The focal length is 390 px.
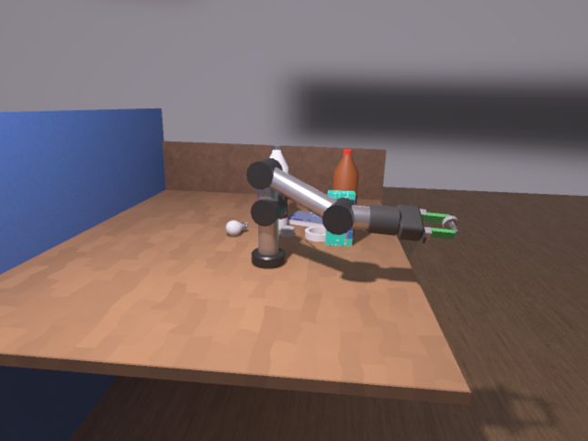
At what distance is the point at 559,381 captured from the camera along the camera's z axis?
171.3 cm

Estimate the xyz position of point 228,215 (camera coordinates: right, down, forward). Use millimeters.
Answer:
(-276, -21, 1644)

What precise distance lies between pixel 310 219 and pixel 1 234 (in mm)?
987

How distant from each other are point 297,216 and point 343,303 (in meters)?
0.686

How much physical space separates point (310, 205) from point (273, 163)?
0.170 metres

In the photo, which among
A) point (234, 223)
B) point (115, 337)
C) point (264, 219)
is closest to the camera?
point (115, 337)

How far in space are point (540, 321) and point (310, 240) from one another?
166.5cm

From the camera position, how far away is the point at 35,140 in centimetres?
114.9

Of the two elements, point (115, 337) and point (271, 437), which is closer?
point (115, 337)

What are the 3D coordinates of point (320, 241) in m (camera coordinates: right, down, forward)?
(0.093, 0.072, 1.357)

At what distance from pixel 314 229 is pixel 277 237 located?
1.074 ft

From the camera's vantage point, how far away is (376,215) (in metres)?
0.955

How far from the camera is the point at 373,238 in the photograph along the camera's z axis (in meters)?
1.407

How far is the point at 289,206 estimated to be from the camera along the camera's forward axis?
1.815 meters

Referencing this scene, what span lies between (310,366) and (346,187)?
2.474ft

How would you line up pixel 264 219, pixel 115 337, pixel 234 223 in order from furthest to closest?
pixel 234 223 → pixel 264 219 → pixel 115 337

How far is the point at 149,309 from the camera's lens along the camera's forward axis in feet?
2.942

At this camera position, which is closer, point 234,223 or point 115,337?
point 115,337

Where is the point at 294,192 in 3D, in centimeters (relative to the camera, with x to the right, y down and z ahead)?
(0.2, -7.4, 102.2)

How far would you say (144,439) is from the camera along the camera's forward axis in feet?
4.526

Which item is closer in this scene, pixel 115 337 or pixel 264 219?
pixel 115 337

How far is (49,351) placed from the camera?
741mm

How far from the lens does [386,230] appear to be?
96.2 cm
